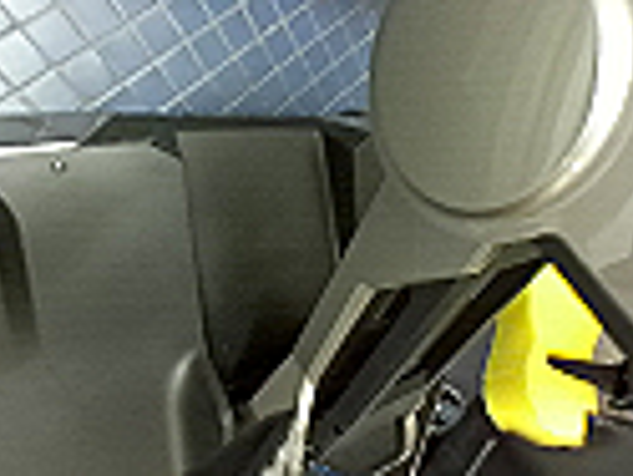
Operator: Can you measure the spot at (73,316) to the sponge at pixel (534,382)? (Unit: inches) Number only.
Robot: 18.4
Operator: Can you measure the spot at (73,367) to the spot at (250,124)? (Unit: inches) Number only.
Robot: 11.4
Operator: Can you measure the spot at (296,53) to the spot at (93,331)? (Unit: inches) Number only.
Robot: 21.7
